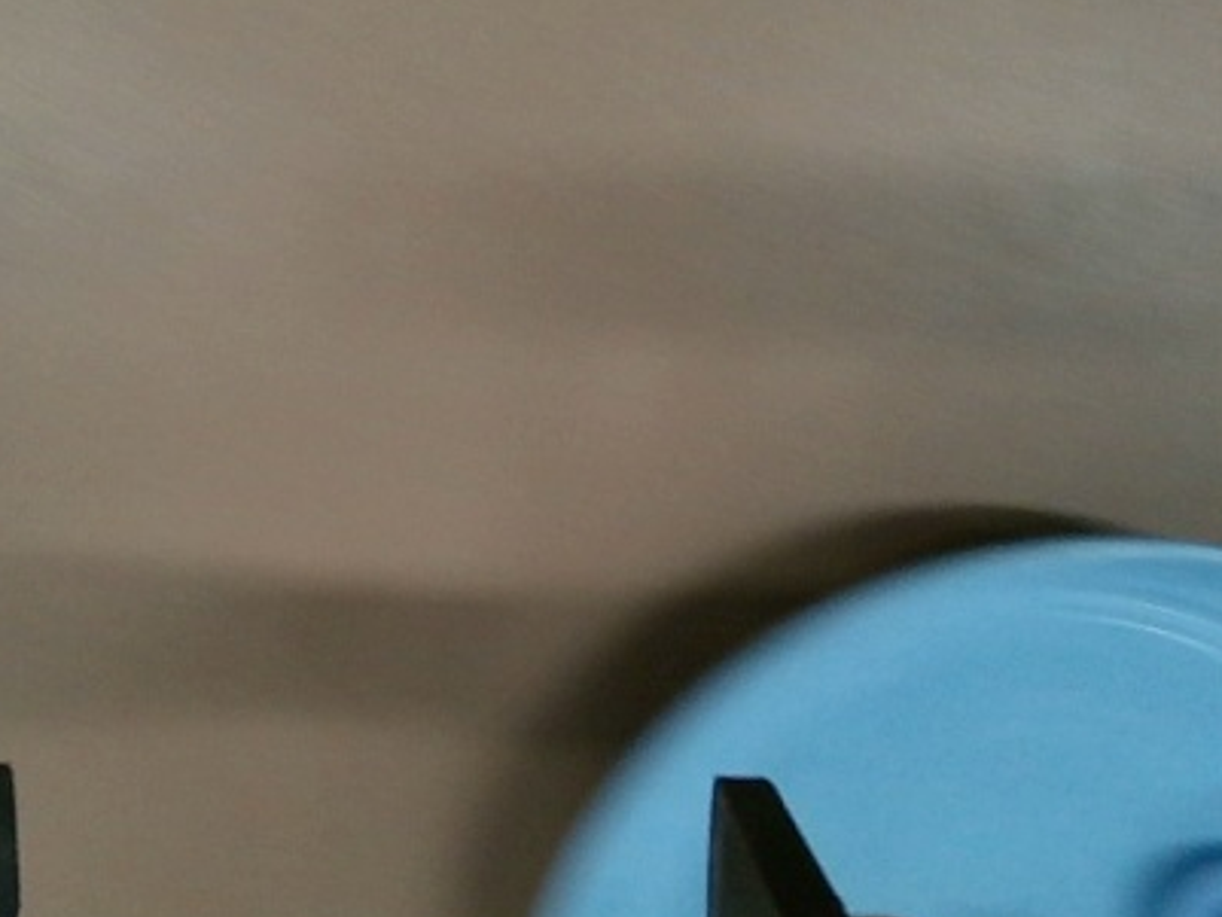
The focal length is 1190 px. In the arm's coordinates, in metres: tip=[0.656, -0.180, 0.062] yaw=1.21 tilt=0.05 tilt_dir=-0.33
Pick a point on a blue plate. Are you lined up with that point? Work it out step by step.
Blue plate: pixel (1110, 760)
Going straight down, the gripper lands at: (385, 666)
Offset right in the picture ≈ 0.139 m
Offset up in the picture ≈ -0.020 m
Picture right, in the arm's axes = (cos(yaw), sin(yaw)) = (cos(1.21), sin(1.21)) = (0.353, 0.936)
Picture up, in the arm's axes = (-sin(yaw), cos(yaw)) = (-0.936, 0.353)
Move = offset right × picture right + offset up × picture up = 0.139 × (0.353, 0.936) + (-0.020) × (-0.936, 0.353) = (0.068, 0.123) m
Target = tip + move = (0.656, -0.180) + (0.068, 0.123) = (0.724, -0.057) m
Distance to move = √(0.068² + 0.123²) = 0.141 m
Lined up (within 0.02 m)? 0.141 ≥ 0.02, so no
